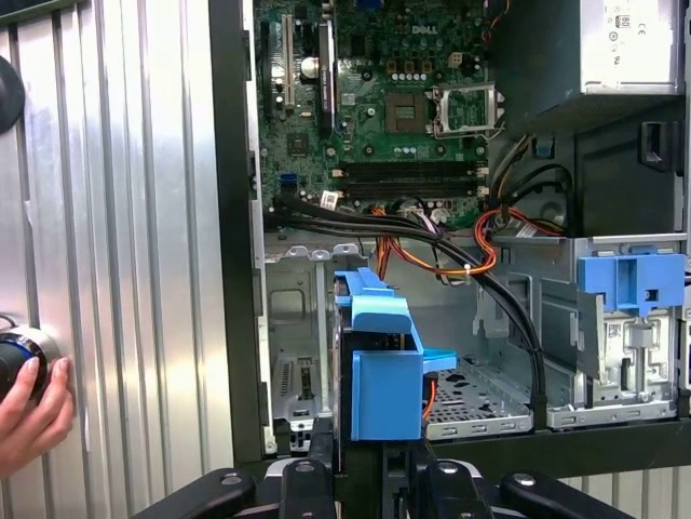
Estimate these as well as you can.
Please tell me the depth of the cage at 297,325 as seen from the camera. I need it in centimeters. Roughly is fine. 45 centimeters.
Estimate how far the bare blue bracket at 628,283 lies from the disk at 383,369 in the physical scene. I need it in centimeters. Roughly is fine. 28 centimeters.
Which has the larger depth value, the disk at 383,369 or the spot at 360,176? The spot at 360,176.
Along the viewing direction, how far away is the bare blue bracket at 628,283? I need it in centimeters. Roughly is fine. 31 centimeters.
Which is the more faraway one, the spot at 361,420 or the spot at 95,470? The spot at 95,470.
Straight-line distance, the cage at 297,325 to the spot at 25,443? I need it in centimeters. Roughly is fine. 27 centimeters.
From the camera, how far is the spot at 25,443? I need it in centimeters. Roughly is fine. 39 centimeters.
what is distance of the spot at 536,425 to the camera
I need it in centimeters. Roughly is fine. 31 centimeters.
